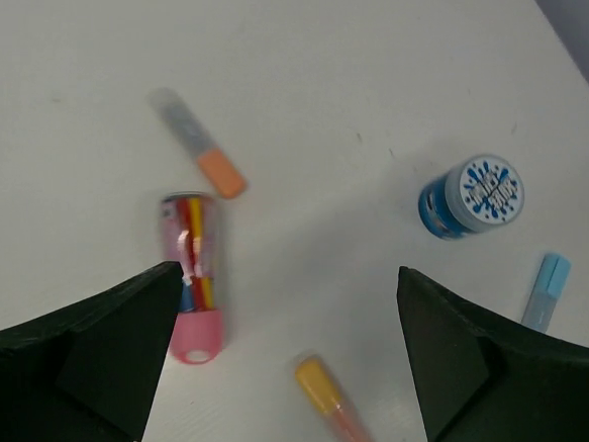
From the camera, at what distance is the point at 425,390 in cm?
11.2

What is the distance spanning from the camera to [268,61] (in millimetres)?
395

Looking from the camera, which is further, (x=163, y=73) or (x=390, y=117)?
(x=390, y=117)

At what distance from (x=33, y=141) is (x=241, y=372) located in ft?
0.87

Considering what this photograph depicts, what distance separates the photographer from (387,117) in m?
0.40

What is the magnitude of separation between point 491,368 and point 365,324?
11.61 inches

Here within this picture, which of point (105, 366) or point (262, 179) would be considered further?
point (262, 179)

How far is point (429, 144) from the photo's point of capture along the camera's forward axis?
0.41 meters

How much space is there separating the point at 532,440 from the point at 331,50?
407mm

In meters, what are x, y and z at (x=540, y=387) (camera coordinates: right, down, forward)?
(0.036, 0.025, 0.057)

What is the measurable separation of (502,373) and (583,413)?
17 millimetres

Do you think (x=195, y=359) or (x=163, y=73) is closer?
(x=195, y=359)

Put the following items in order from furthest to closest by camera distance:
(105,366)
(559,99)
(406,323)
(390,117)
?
1. (559,99)
2. (390,117)
3. (406,323)
4. (105,366)

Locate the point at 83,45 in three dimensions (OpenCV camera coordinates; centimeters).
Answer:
(-19.3, -16.1, 36.8)

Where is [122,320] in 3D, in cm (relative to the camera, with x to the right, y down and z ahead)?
(-4.5, 2.6, 10.4)

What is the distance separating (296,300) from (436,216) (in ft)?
0.49

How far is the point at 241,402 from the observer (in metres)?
0.33

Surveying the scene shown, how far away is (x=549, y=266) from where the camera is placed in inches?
15.31

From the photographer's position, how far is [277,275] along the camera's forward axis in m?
0.35

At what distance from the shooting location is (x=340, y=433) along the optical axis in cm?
32.3

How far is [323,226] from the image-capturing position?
37.0cm

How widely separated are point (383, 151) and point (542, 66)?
9.12 inches

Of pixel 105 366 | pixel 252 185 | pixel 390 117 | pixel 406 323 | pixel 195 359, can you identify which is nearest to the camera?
pixel 105 366
